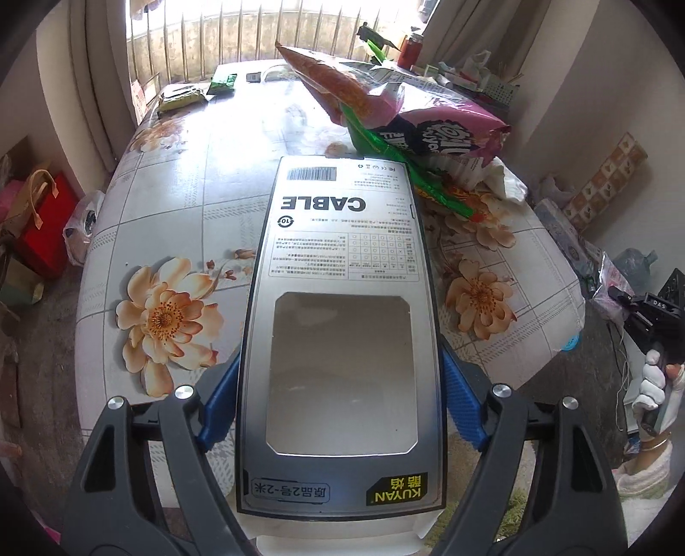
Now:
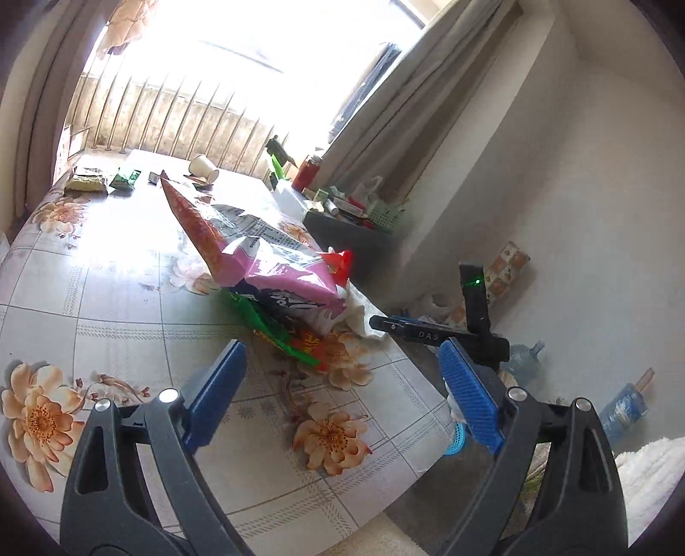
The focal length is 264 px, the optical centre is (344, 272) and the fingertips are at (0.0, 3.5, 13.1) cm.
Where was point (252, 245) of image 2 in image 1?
[396, 89]
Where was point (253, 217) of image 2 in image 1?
[386, 69]
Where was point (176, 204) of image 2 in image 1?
[302, 62]
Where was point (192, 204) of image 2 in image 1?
[321, 61]
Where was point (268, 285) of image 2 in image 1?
[427, 118]
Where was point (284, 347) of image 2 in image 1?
[436, 197]
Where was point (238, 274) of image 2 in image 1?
[388, 115]
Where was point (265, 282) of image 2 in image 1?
[423, 116]
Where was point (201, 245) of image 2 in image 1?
[343, 91]
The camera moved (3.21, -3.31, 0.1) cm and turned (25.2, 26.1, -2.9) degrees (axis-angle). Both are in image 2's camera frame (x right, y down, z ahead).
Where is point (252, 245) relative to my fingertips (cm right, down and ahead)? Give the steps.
In image 1: (396, 89)
Lens distortion: too large to triangulate
Depth ~ 19.8 cm
Right of the camera ~ -7.3 cm
Down from the camera ~ -2.1 cm
Offset = (right, down, depth) - fingertips = (-7.3, -2.1, 19.8) - (0.0, 3.5, 13.1) = (-7.3, -5.6, 6.7) cm
Between the fingers? no
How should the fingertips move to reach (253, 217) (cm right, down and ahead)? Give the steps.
In image 1: (386, 69)
Lens distortion: too large to triangulate
Depth ~ 23.4 cm
Right of the camera ~ -8.6 cm
Down from the camera ~ -5.2 cm
Offset = (right, down, depth) - fingertips = (-8.6, -5.2, 23.4) - (0.0, 3.5, 13.1) = (-8.6, -8.7, 10.3) cm
Between the fingers? no
